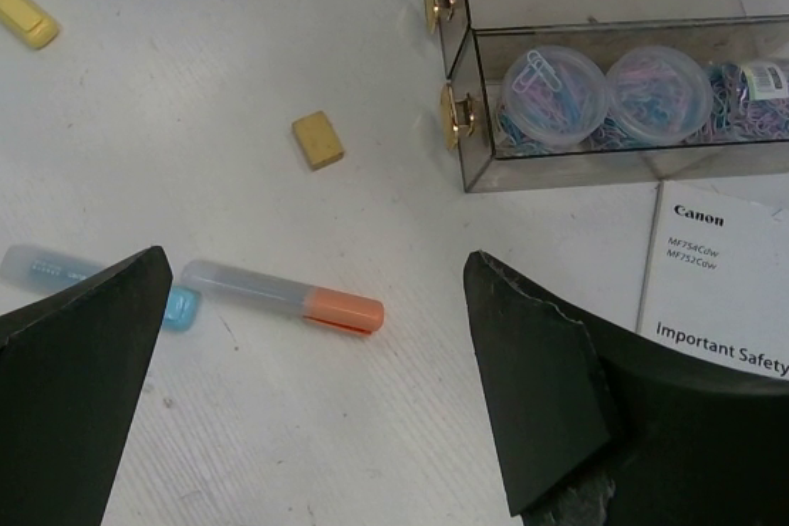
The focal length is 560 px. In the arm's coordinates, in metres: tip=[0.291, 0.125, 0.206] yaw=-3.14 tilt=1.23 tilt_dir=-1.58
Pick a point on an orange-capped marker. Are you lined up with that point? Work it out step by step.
Orange-capped marker: pixel (356, 314)
Spot straight below the gripper: (317, 339)
Offset right in the picture ~ 0.021 m
Offset up in the picture ~ 0.012 m
Picture right, in the arm's axes = (cos(yaw), sin(yaw)) = (cos(-3.14), sin(-3.14)) = (-1.000, -0.002)
Picture up, in the arm's axes = (-sin(yaw), cos(yaw)) = (0.002, -1.000)
Move = offset right * picture right + offset up * picture up = 0.021 * (-1.000, -0.002) + 0.012 * (0.002, -1.000) = (-0.021, -0.012) m
New position = tip + move = (0.291, 0.125) + (-0.021, -0.012) = (0.270, 0.113) m
Distance to move = sqrt((-0.021)**2 + (-0.012)**2) = 0.024 m
Lined up (within 0.02 m)? 0.024 >= 0.02, so no
